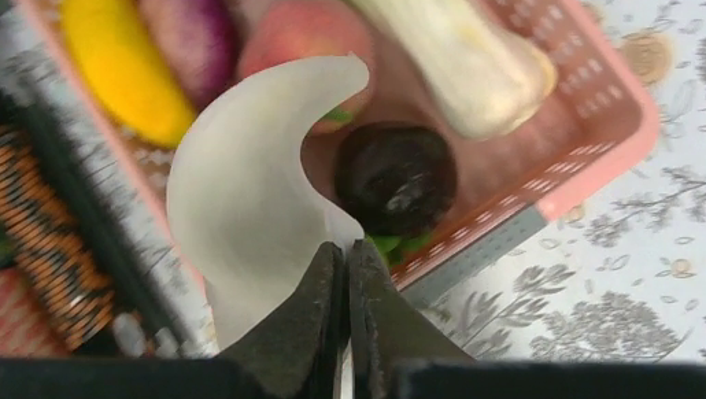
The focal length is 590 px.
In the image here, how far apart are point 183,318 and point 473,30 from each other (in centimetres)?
23.6

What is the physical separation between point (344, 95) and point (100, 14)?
185 mm

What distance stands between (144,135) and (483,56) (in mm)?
166

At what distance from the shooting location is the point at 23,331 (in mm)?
329

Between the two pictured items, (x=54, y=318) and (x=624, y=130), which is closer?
(x=624, y=130)

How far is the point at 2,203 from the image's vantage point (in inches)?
13.11

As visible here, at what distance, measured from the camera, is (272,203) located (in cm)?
14.8

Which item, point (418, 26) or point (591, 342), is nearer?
point (418, 26)

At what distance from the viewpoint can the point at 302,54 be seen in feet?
0.91

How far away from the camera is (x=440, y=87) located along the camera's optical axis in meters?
0.29

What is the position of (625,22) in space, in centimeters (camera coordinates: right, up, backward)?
(15.3, 9.9, -32.8)

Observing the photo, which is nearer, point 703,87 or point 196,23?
point 196,23

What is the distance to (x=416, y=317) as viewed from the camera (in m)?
0.10

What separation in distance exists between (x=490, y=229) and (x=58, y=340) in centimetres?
24.8

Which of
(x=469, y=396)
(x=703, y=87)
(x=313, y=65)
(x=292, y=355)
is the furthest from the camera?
(x=703, y=87)

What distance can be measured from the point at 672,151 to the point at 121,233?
1.053ft

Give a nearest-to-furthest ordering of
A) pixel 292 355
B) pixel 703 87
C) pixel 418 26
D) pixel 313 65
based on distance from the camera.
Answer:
pixel 292 355, pixel 313 65, pixel 418 26, pixel 703 87

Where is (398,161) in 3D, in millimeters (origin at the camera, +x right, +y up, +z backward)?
(22, 19, -286)

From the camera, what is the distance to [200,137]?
14.5cm

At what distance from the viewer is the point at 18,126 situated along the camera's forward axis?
344mm

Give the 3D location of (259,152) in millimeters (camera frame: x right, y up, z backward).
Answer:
(-23, 12, -147)

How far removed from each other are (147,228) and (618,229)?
27.6cm

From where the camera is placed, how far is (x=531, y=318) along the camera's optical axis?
1.094 feet
